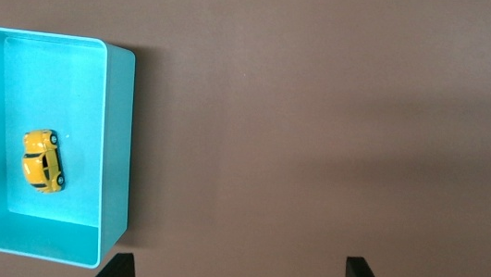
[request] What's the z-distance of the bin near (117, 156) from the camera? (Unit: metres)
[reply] Approximately 0.533 metres.
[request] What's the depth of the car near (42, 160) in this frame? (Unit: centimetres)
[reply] Approximately 56.6 centimetres.
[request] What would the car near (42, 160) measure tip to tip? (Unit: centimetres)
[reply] Approximately 10.3 centimetres.
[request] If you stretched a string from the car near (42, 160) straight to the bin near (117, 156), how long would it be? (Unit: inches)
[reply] Approximately 5.4 inches.
